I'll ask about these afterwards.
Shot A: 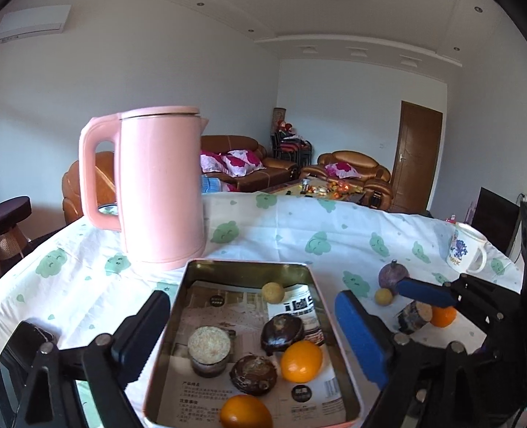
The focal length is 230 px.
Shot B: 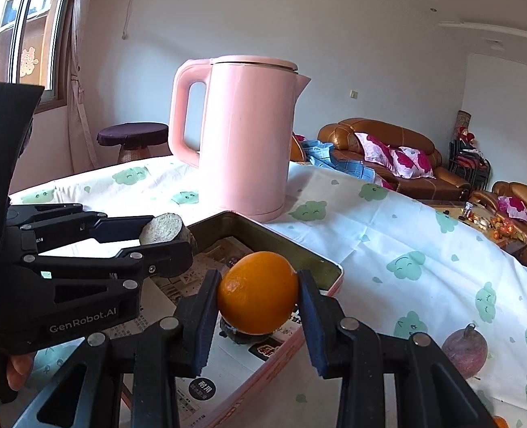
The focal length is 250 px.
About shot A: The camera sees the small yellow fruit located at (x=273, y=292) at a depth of 25.2cm.
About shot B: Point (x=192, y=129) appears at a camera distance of 230.6cm.
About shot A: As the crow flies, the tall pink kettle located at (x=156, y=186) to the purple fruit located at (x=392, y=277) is 35.2cm.
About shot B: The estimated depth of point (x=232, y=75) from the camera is 27.6cm.
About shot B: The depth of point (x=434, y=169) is 280.4cm.
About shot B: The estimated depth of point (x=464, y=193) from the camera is 252.6cm.
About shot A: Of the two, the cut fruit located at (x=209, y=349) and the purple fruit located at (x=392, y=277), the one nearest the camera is the cut fruit.
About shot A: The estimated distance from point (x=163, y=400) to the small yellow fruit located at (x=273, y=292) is 17.1cm.
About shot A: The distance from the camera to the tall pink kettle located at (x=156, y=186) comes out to 26.4cm.
